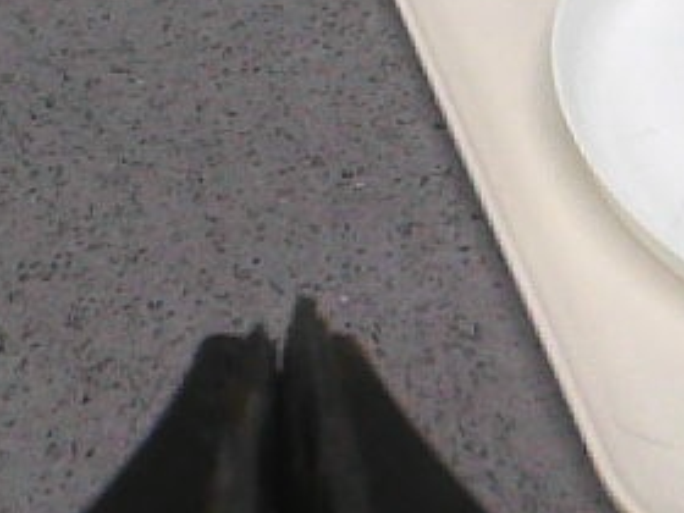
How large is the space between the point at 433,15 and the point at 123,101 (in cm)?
10.0

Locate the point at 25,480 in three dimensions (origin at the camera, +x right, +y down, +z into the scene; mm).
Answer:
(-75, 53, 288)

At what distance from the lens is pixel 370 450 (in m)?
0.097

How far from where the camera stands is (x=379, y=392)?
10.9 cm

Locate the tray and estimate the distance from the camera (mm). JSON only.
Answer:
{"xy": [480, 84], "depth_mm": 355}

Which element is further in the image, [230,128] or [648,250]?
[230,128]

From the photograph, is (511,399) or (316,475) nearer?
(316,475)

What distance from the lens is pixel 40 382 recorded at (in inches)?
11.95

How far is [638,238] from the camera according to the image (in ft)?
1.027

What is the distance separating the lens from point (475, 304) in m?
0.312

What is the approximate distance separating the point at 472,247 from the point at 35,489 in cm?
12.7

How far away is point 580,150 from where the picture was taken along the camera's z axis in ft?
1.034

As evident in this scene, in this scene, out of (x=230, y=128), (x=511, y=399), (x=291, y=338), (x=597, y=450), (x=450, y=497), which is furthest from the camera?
(x=230, y=128)

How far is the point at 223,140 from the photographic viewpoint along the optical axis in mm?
349

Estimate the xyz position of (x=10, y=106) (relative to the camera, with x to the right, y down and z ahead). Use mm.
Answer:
(-102, -46, 361)

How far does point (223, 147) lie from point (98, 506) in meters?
0.266

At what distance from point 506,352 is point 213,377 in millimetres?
200

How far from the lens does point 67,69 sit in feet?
1.212
